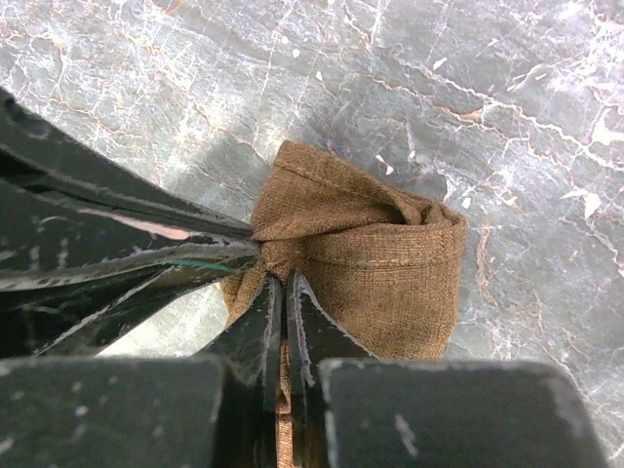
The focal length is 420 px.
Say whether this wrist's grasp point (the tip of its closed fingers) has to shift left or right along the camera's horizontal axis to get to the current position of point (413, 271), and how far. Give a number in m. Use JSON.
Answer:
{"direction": "right", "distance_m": 0.043}

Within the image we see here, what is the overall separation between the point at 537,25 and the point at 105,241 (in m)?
0.162

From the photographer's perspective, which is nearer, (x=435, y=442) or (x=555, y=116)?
(x=435, y=442)

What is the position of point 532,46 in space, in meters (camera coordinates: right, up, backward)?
(0.080, 0.068, -0.156)

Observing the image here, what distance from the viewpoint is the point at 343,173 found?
0.484ft

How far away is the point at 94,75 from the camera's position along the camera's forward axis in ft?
0.614

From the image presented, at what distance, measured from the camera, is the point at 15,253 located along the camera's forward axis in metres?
0.061

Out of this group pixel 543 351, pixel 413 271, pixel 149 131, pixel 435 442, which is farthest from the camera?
pixel 149 131

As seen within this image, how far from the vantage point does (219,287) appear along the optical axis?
181 millimetres

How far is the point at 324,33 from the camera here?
169mm

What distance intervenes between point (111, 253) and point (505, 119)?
143 mm

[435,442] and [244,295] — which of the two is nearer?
[435,442]

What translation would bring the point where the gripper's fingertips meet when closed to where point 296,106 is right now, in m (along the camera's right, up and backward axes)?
(0.003, 0.069, -0.023)

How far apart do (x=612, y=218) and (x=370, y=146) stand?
90 millimetres

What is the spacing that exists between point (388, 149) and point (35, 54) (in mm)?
171

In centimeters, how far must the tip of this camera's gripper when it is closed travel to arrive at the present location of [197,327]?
6.0

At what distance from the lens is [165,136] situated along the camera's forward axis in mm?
182

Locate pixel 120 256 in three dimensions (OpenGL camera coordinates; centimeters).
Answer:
(-3.9, -0.5, -8.3)

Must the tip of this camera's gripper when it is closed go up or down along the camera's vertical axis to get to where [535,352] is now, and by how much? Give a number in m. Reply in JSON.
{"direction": "down", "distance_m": 0.027}

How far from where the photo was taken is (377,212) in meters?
0.146

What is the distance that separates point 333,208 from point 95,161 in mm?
80

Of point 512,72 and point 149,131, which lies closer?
point 512,72

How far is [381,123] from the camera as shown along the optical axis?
167 millimetres

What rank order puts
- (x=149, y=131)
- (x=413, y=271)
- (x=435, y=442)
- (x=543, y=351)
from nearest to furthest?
(x=435, y=442)
(x=413, y=271)
(x=543, y=351)
(x=149, y=131)

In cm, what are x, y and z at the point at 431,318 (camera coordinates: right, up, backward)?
(4.0, -2.9, -14.6)

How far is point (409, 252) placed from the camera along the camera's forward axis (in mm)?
138

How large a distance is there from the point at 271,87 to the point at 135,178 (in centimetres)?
9.1
